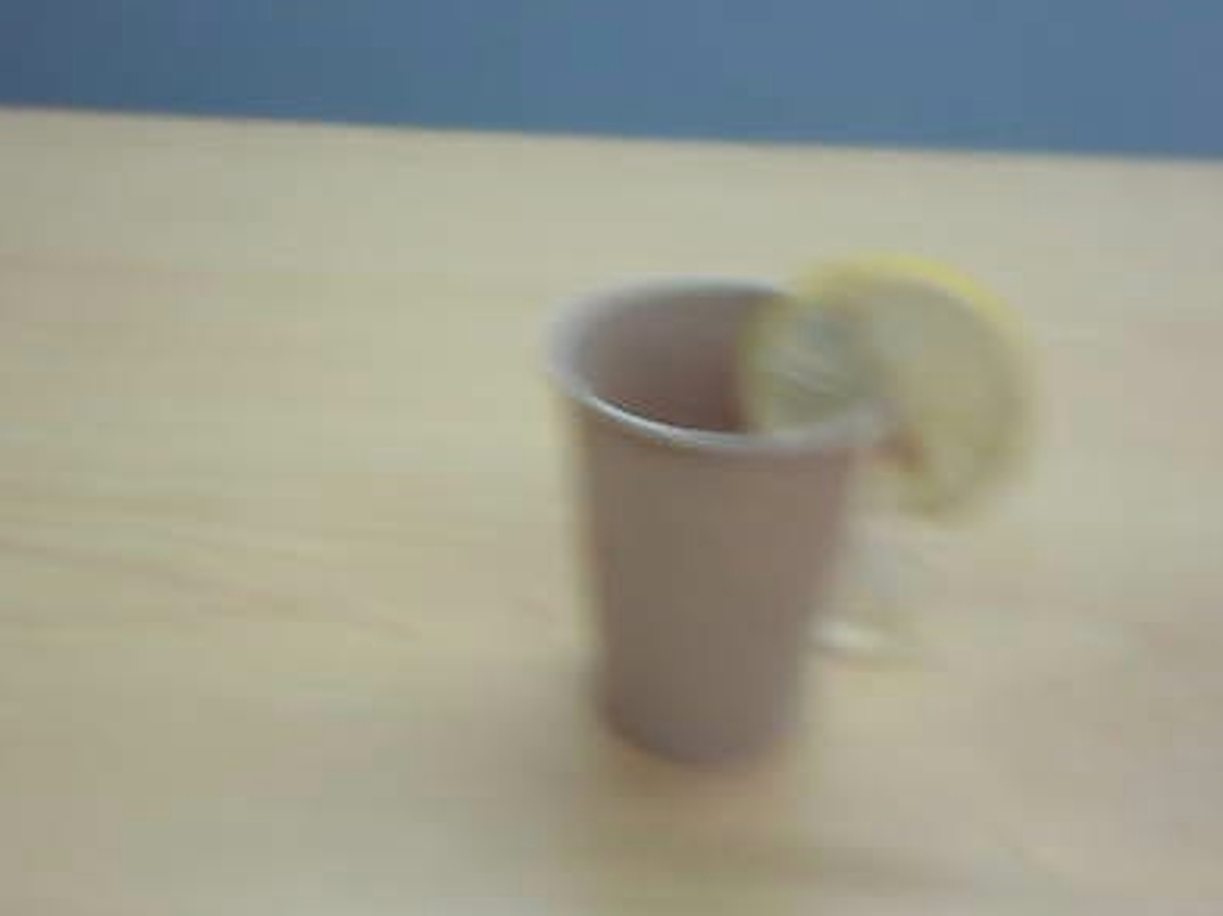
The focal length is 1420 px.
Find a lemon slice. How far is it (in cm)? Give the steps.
Pixel: (908, 342)
Opposite edges: (769, 304), (1023, 439)
Span in pixels = √((1023 − 769)² + (439 − 304)²) = 288 px
Real span ≈ 5.9 cm
Depth = focal length × real span ÷ span in pixels = 1420 × 5.9 ÷ 288 = 29.1 cm
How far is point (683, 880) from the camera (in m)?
0.304
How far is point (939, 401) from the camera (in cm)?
28.9
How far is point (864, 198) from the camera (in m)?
0.630
